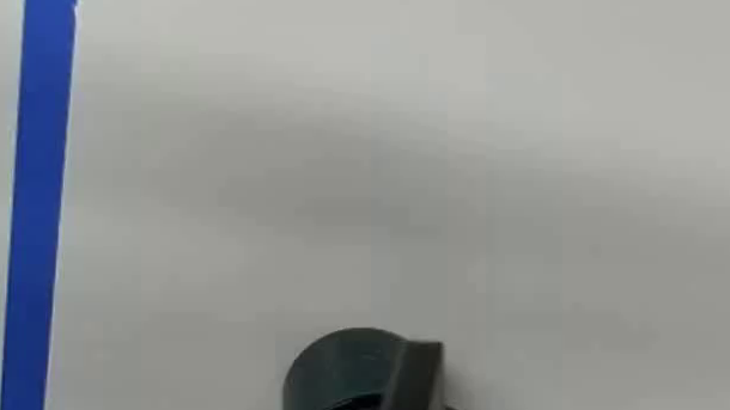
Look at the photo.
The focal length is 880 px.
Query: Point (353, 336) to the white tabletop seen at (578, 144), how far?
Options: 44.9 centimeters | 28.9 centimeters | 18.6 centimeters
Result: 18.6 centimeters
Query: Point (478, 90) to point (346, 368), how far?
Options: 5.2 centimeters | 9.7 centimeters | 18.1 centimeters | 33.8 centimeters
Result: 18.1 centimeters
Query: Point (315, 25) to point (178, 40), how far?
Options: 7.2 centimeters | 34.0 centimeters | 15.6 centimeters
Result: 7.2 centimeters
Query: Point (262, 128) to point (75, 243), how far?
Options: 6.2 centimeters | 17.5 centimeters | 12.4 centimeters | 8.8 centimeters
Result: 12.4 centimeters
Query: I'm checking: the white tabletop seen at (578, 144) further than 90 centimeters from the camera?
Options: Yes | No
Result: No
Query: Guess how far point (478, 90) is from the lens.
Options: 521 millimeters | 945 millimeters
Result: 521 millimeters
